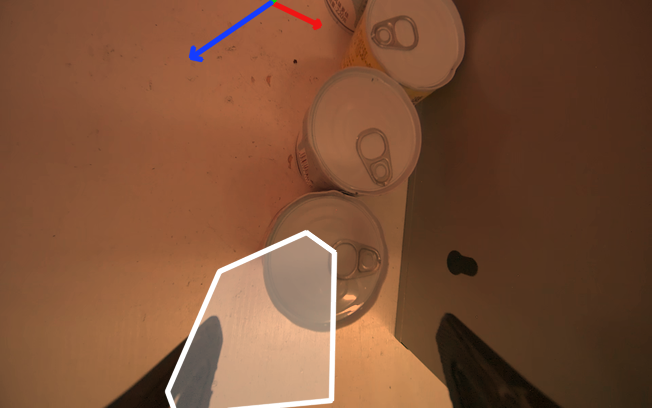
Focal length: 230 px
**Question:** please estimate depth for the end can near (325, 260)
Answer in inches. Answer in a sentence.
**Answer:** Seen from the camera, the end can near (325, 260) lies at a depth of 5.2 inches.

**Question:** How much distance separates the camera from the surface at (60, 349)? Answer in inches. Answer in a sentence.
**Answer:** The surface at (60, 349) sits 5.8 inches from the camera.

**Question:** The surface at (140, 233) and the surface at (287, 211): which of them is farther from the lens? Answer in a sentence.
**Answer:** Of the two, the surface at (140, 233) and the surface at (287, 211), the farther is the surface at (140, 233).

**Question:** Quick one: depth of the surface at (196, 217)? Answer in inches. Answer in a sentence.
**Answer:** The picture puts the surface at (196, 217) at a depth of 6.7 inches.

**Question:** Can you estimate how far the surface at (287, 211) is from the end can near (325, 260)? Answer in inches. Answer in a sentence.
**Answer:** The distance of the end can near (325, 260) from the surface at (287, 211) is about 1.4 inches.

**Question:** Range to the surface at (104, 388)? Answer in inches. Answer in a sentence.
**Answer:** The surface at (104, 388) lies at roughly 5.9 inches from the camera.

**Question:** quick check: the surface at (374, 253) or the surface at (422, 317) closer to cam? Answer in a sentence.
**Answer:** In the comparison between the surface at (374, 253) and the surface at (422, 317), the closer to the camera is the surface at (374, 253).

